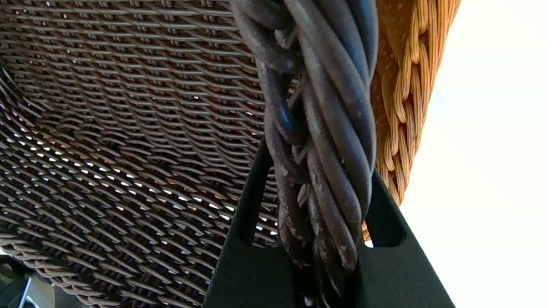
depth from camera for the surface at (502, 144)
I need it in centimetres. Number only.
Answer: 24.6
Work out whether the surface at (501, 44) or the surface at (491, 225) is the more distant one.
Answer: surface at (491, 225)
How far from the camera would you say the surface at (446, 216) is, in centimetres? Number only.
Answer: 29.5
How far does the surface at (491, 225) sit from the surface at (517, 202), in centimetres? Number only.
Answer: 2.9
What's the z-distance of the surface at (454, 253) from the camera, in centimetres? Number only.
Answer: 31.1
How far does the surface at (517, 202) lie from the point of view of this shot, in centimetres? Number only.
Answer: 26.3
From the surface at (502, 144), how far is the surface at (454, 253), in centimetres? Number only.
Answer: 11.4
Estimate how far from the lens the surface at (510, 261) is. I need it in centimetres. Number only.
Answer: 29.2
